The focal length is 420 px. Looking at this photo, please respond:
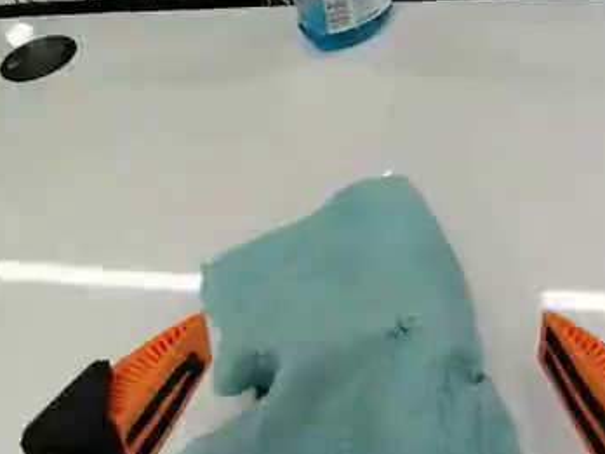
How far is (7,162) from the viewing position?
45.3cm

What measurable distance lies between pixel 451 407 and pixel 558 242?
0.161 metres

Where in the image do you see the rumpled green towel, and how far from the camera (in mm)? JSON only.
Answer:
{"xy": [353, 392], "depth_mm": 214}

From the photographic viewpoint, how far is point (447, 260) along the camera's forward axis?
266 millimetres

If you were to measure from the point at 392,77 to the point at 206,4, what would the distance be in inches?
11.79

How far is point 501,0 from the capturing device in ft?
1.545

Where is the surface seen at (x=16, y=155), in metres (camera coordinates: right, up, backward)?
(-0.278, 0.070, -0.457)

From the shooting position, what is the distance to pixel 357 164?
37.0 cm

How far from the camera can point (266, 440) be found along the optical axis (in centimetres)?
20.8

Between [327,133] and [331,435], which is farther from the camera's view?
[327,133]

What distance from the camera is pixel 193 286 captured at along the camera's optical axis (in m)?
0.331

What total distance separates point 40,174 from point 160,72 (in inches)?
6.49

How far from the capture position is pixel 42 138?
1.528 feet

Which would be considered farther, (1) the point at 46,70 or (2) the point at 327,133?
(1) the point at 46,70

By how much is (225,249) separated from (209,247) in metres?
0.013

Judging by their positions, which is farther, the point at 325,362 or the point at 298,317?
the point at 298,317

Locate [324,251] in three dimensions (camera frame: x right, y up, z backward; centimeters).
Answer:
(1.6, -1.7, -28.8)

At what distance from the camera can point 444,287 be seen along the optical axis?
24.8 cm
